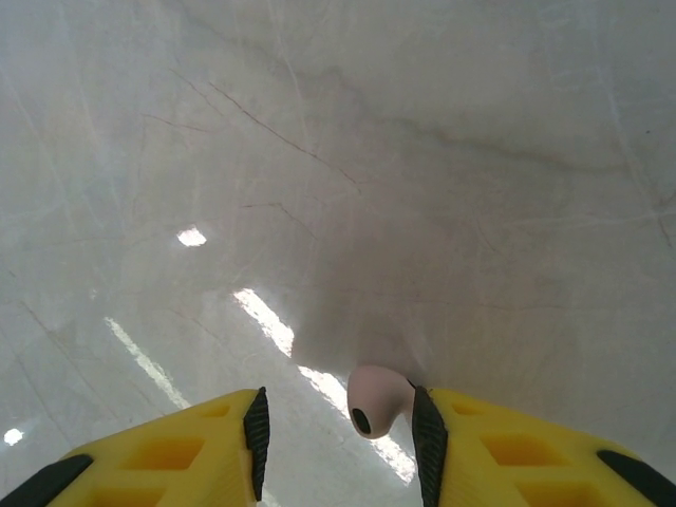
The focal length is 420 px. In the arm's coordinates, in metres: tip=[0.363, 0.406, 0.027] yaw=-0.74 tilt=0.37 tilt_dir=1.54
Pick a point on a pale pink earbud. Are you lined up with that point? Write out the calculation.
Pale pink earbud: pixel (381, 395)
Spot straight below the gripper: (347, 394)
Gap right in the picture ≈ 0.009 m
Gap up in the picture ≈ 0.005 m
Picture right, in the arm's axes = (cos(yaw), sin(yaw)) = (cos(-0.74), sin(-0.74)) = (0.738, -0.674)
Picture up, in the arm's axes = (-sin(yaw), cos(yaw)) = (0.674, 0.738)
Move = gap right × picture right + gap up × picture up = 0.009 × (0.738, -0.674) + 0.005 × (0.674, 0.738) = (0.010, -0.002) m
New position = tip + move = (0.363, 0.406) + (0.010, -0.002) = (0.373, 0.404) m
Distance to move = √(0.010² + (-0.002)²) = 0.010 m
Lined up (within 0.02 m)? 0.010 < 0.02, so yes
